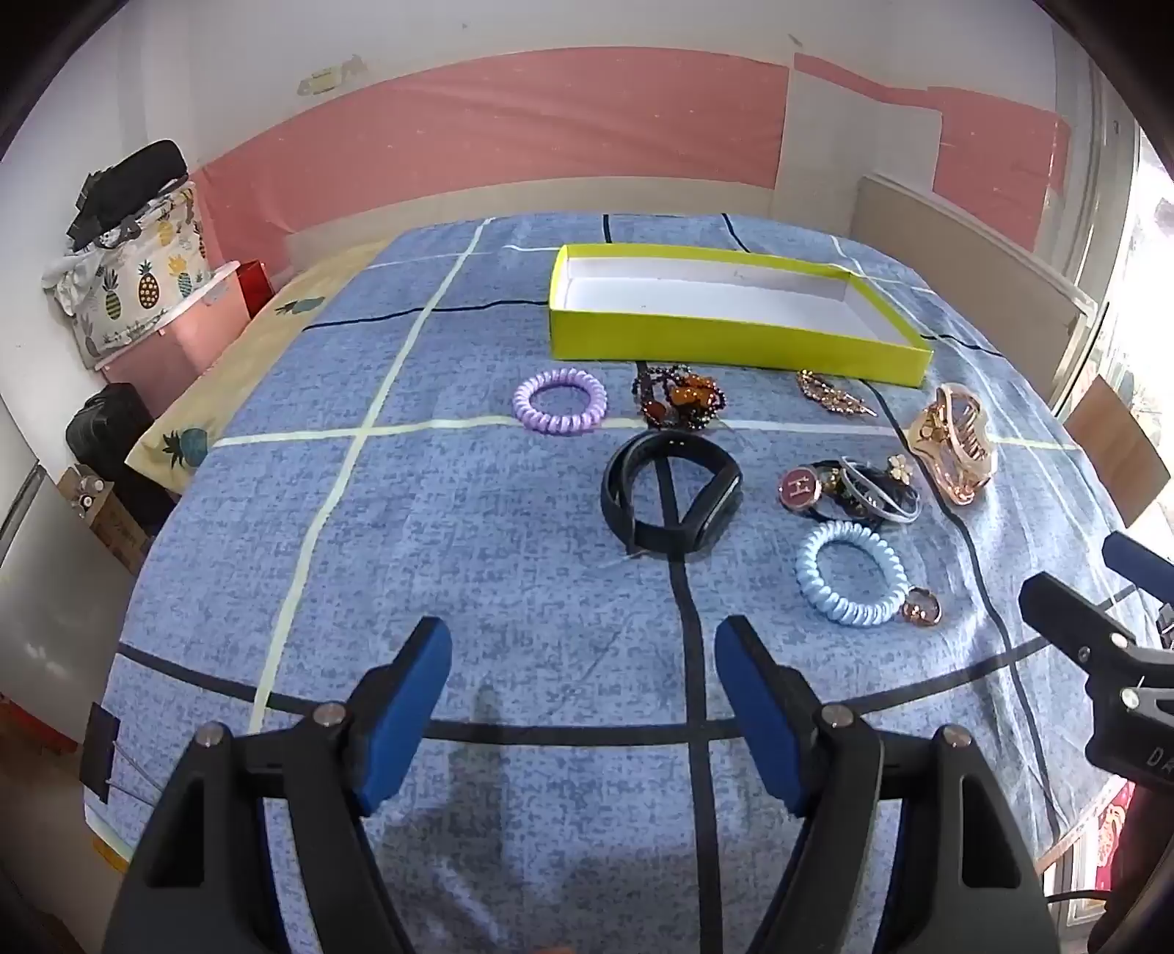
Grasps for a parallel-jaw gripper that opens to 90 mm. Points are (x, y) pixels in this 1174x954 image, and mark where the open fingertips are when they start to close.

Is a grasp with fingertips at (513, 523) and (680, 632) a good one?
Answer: No

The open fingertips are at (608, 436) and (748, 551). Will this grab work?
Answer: Yes

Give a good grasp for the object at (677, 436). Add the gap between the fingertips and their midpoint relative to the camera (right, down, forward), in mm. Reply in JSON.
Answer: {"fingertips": [[581, 476], [761, 508]], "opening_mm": 80, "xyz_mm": [39, -5, 190]}

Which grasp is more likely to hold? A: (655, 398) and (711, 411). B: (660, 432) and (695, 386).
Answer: B

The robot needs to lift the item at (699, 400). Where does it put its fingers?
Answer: [[614, 392], [753, 420]]

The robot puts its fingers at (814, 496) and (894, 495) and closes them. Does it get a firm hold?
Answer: No

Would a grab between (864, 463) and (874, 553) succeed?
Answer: Yes

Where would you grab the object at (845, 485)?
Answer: [[859, 528], [875, 480]]

